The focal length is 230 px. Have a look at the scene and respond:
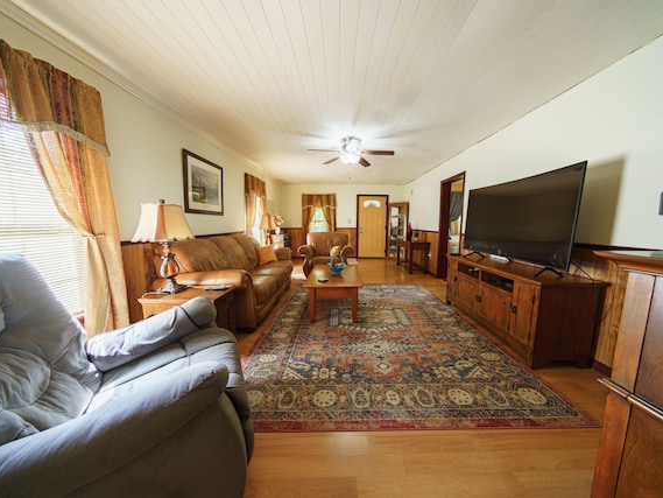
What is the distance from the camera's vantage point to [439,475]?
3.45 feet

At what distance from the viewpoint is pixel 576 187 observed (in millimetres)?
1577

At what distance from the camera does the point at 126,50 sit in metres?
1.75

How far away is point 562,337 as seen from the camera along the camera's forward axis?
1694 mm

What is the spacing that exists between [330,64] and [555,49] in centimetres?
152

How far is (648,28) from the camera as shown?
1274 mm

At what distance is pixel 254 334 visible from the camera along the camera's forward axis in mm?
2448

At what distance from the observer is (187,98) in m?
2.35

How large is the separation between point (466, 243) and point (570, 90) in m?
1.71

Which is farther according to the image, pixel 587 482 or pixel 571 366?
pixel 571 366

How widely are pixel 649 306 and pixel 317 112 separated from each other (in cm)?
271

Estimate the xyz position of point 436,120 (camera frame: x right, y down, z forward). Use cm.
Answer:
(121, -145, 256)

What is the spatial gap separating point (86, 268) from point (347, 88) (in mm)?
2457

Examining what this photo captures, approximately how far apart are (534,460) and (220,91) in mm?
3348

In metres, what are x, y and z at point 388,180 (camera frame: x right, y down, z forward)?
(1.54, -1.78, 5.96)

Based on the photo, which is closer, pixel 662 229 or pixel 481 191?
pixel 662 229

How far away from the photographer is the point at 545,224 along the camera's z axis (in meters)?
1.83

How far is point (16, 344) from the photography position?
39.2 inches

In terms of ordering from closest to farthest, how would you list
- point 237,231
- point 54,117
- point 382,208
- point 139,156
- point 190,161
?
point 54,117 < point 139,156 < point 190,161 < point 237,231 < point 382,208

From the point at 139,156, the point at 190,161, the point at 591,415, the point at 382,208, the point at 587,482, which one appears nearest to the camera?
the point at 587,482

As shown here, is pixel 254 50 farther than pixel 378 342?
No

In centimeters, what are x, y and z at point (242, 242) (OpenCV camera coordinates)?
(-134, -11, 377)

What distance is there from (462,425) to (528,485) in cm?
33
